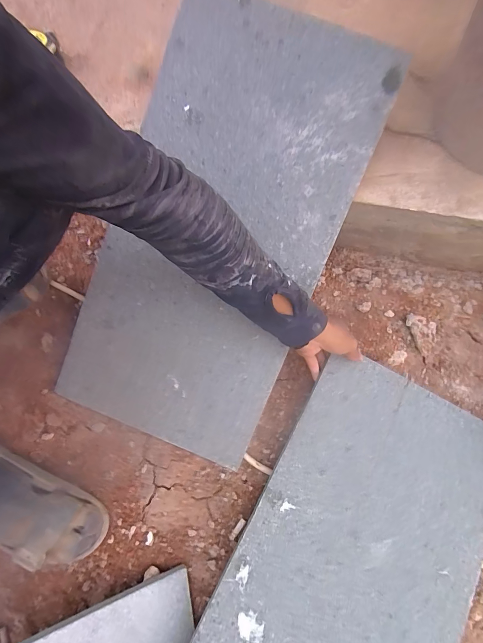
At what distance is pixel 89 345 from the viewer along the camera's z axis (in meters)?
0.48

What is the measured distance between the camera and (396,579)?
1.377ft

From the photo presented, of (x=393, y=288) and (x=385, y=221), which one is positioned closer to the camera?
(x=385, y=221)

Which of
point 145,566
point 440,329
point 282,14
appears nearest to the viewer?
point 282,14

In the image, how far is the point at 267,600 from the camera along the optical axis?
16.04 inches

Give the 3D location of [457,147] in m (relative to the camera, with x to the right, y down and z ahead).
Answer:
(0.293, -0.235, 0.433)

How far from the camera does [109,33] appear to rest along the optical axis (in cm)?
52.7

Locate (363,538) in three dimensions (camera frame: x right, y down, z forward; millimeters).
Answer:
(162, 288, 431)

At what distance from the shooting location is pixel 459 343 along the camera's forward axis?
1.708 ft

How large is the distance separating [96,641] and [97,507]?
143mm

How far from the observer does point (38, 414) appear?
0.51 meters

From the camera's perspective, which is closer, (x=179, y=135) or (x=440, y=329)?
(x=179, y=135)

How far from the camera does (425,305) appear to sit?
1.769 ft

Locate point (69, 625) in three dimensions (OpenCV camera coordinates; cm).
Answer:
(-19.9, 35.3, 38.3)

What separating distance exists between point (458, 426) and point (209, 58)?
61.4 cm

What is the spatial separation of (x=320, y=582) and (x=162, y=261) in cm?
46.9

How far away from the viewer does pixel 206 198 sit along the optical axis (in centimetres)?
29.9

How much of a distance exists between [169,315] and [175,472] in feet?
0.78

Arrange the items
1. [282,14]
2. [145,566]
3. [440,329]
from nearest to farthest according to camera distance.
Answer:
1. [282,14]
2. [145,566]
3. [440,329]

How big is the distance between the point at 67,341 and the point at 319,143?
48.1 centimetres

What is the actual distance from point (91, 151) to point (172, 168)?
0.09m

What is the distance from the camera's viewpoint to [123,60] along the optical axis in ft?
1.68
